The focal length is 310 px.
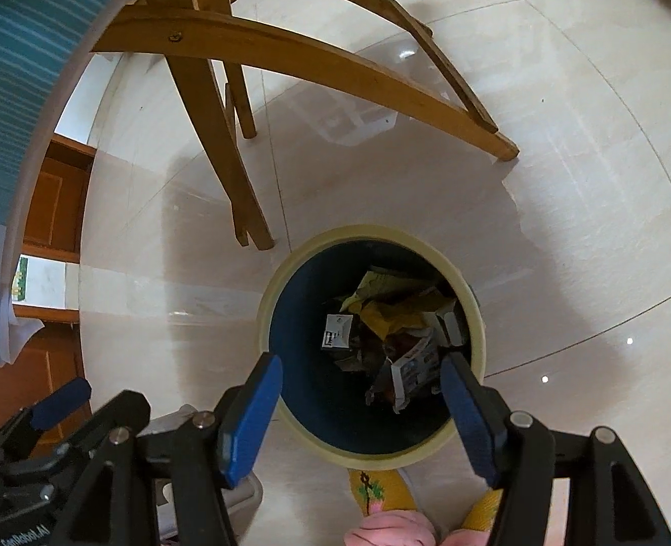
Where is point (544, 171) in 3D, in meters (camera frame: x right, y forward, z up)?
(0.343, 0.409, 0.171)

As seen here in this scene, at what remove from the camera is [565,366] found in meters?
0.361

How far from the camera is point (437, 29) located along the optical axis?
52.7 centimetres

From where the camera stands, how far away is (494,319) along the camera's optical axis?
425 millimetres

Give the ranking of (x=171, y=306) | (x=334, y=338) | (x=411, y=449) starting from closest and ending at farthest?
(x=411, y=449)
(x=334, y=338)
(x=171, y=306)

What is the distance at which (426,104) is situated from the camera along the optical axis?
0.286 m

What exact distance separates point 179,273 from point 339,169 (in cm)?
53.2

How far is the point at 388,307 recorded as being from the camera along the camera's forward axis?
1.237 ft

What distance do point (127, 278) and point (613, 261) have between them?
1357mm

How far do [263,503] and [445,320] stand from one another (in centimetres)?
64.1

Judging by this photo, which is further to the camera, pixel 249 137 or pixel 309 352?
pixel 249 137

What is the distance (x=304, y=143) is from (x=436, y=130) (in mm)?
288

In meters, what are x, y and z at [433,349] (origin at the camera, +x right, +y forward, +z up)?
(0.119, 0.357, -0.093)

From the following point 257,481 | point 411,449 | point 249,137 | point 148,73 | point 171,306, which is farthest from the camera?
point 148,73

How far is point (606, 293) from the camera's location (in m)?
0.343

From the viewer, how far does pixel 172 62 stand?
0.594ft

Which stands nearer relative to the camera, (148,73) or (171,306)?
(171,306)

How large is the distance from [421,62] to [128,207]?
1156 millimetres

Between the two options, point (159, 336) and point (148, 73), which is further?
point (148, 73)

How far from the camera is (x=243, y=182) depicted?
378mm

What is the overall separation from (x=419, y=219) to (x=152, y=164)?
1.040 m

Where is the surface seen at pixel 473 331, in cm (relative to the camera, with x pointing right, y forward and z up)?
(11.0, 22.7, -4.7)

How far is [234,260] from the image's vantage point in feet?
2.259
